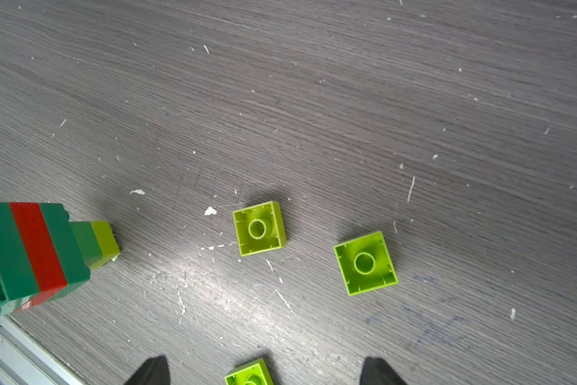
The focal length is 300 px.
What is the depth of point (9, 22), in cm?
33.2
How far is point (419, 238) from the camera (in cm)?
20.2
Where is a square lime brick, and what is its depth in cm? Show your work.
Pixel: (364, 259)
Edges: (342, 272), (389, 256)
Size in pixels = sqrt((389 - 342)^2 + (272 - 256)^2) = 50 px
Physical size: about 3.2 cm
Depth = focal length * physical size / size in pixels = 300 * 3.2 / 50 = 19.2 cm
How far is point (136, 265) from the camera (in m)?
0.271
